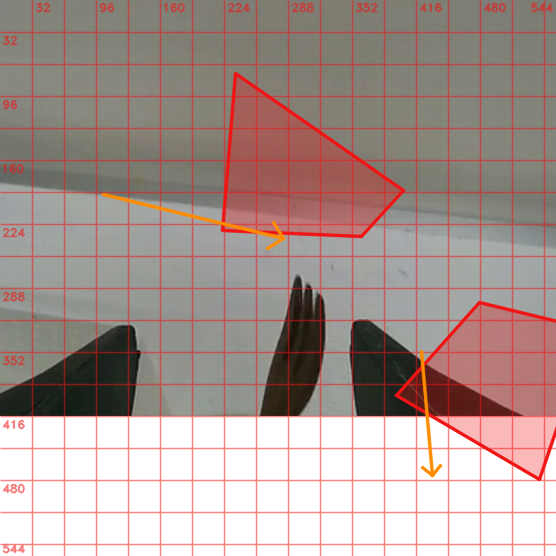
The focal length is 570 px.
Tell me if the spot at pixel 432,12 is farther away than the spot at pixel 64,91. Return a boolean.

False

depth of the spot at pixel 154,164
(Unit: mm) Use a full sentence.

The camera's distance to the spot at pixel 154,164 comes out to 422 mm.

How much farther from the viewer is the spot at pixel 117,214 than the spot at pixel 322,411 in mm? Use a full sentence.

Seen from the camera, the spot at pixel 117,214 lies further off than the spot at pixel 322,411 by about 93 mm.

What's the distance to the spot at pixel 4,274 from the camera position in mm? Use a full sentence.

Seen from the camera, the spot at pixel 4,274 lies at a depth of 355 mm.

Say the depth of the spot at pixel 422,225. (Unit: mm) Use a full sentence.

The camera is separated from the spot at pixel 422,225 by 393 mm.

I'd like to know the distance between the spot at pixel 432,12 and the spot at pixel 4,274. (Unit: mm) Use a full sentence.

The direct distance between the spot at pixel 432,12 and the spot at pixel 4,274 works out to 299 mm.

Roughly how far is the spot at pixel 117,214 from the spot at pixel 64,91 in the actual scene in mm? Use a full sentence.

The vector from the spot at pixel 117,214 to the spot at pixel 64,91 has a length of 88 mm.

